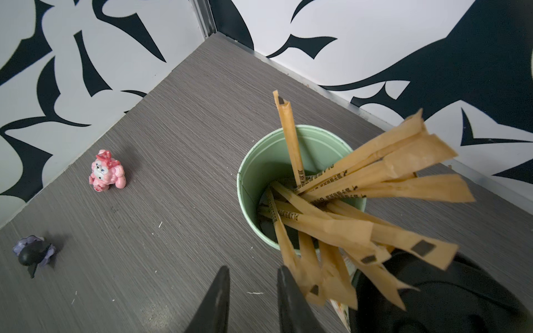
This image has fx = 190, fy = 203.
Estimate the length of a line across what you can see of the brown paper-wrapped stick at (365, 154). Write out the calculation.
Actual span ≈ 9.3 cm
Edges: (309, 189), (423, 119)
Span in the image = √((423 - 309)² + (189 - 119)²) = 134 px
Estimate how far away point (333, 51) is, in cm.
33.2
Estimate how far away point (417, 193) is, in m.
0.101
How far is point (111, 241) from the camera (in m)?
0.319
